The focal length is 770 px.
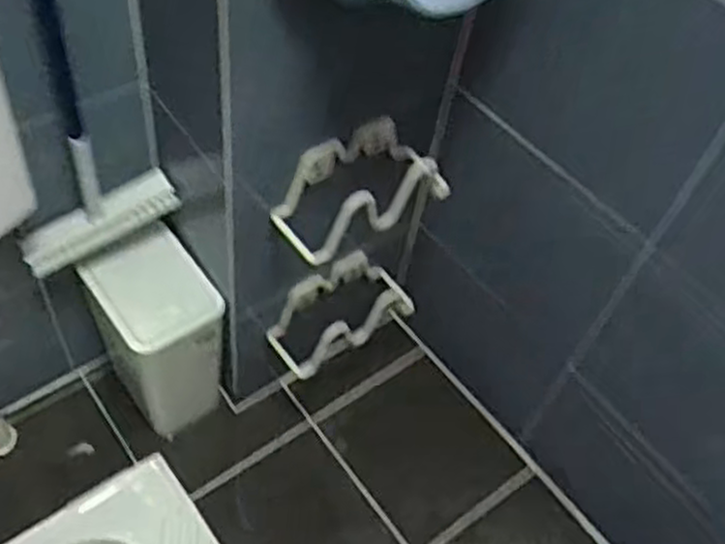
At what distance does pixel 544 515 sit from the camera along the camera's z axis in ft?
4.384

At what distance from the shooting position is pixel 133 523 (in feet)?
4.280

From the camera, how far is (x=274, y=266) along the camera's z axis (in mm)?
1184

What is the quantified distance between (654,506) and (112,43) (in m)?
1.117

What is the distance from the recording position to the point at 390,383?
5.156 feet

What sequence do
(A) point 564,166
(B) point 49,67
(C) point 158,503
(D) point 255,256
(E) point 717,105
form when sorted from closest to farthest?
(E) point 717,105 → (B) point 49,67 → (A) point 564,166 → (D) point 255,256 → (C) point 158,503

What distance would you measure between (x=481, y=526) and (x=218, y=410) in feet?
1.671

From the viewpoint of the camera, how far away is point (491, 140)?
1.110 m

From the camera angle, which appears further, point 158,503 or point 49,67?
point 158,503

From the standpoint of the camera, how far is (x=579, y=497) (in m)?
1.367

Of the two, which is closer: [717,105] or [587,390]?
[717,105]

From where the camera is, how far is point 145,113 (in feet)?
3.502

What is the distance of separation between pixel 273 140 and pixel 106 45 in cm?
25.5

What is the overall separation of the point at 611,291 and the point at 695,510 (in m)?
0.448

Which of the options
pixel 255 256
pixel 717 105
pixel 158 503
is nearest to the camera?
pixel 717 105

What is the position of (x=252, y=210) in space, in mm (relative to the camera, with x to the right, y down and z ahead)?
(-159, -89, 1109)

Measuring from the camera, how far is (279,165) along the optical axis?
3.636 feet

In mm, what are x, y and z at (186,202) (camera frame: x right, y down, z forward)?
(-261, -103, 1136)

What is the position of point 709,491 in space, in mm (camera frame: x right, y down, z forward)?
(540, 342, 1238)

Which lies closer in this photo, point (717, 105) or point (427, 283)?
point (717, 105)

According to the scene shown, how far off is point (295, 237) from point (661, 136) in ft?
1.489

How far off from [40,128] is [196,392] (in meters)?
0.541

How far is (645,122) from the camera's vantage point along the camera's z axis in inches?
35.88
